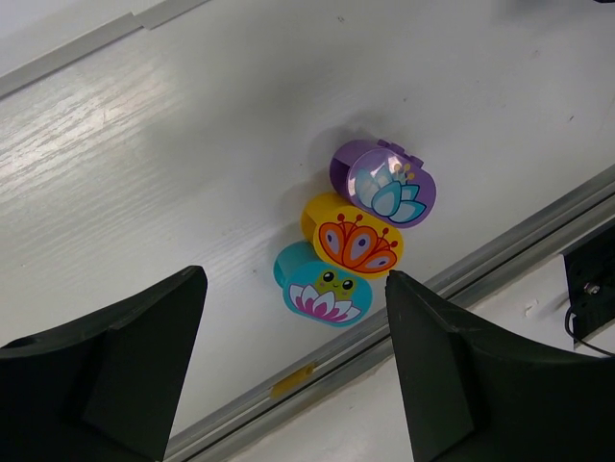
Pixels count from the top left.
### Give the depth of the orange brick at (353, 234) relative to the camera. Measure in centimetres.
22.8

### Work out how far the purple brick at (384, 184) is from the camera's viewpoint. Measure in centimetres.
22.1

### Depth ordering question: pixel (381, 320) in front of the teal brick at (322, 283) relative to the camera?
Nope

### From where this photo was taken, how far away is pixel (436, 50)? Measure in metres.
0.233

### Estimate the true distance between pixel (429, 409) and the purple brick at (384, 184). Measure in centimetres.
14.7

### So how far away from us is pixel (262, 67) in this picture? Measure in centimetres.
20.9

